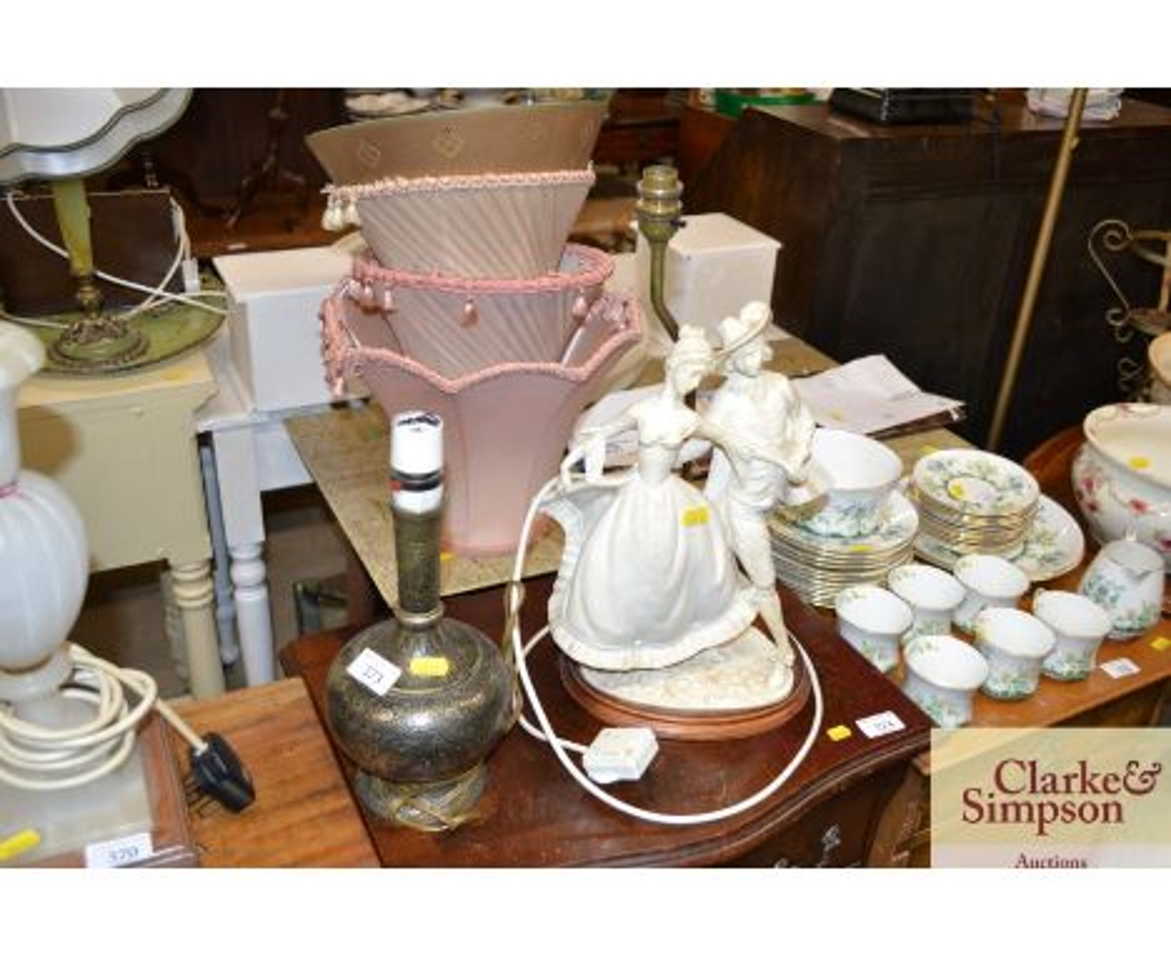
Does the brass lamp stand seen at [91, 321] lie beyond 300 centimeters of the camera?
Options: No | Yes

No

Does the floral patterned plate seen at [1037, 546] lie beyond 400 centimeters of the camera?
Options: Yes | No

No

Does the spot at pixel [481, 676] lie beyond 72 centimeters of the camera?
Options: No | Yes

Yes

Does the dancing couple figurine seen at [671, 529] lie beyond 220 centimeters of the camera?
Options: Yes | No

No

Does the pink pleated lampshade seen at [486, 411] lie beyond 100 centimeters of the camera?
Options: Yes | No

Yes

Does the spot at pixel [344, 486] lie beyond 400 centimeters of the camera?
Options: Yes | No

No

